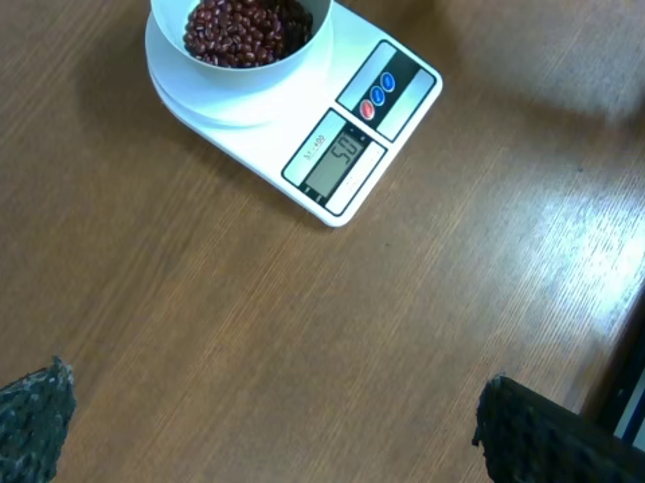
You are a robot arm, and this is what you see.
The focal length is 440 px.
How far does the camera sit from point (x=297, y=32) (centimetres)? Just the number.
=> 31.1
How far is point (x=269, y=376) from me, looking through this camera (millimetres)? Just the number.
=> 316
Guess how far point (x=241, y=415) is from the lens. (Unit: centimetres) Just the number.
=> 30.9
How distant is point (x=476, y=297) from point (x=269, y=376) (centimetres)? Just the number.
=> 16.6
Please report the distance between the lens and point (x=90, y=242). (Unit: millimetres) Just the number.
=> 323
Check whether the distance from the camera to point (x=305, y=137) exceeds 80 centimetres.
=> Nope
